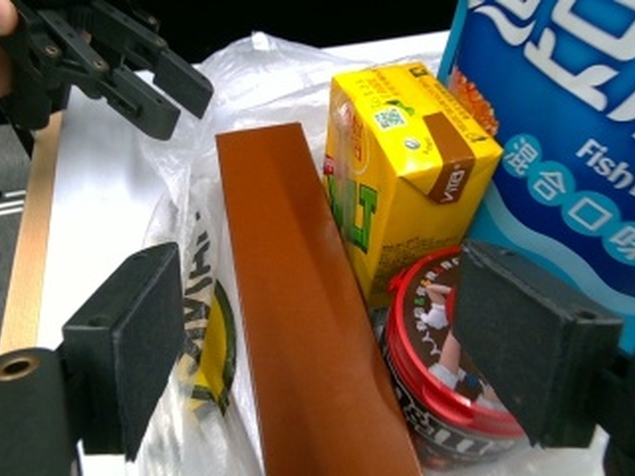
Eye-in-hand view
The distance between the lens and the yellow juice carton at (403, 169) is 14.3 cm.
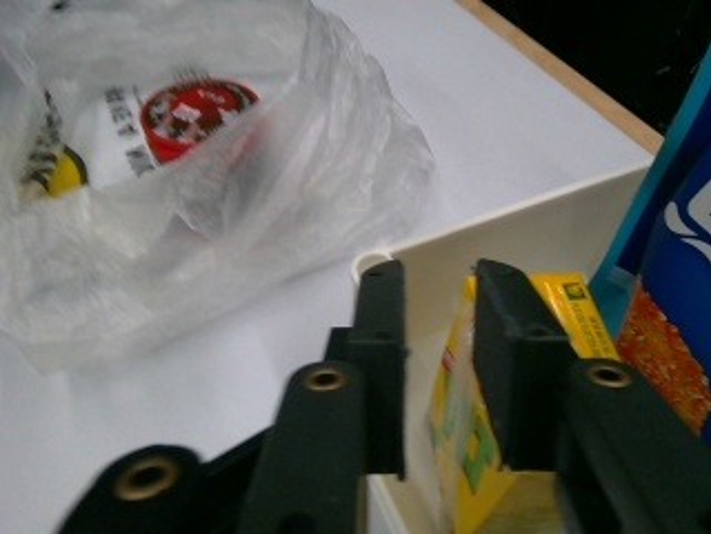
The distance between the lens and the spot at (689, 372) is 14.1 cm.
